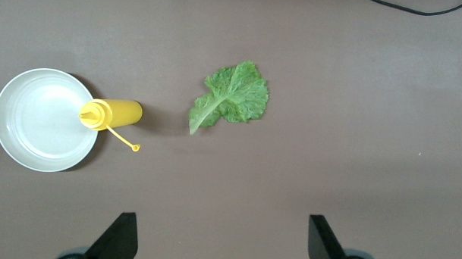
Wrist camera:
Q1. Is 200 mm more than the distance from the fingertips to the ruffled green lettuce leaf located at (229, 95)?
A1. No.

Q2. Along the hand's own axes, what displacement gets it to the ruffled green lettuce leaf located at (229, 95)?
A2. 14 mm to the left / 50 mm up / 400 mm forward.

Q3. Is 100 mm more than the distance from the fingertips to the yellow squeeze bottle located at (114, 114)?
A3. No.

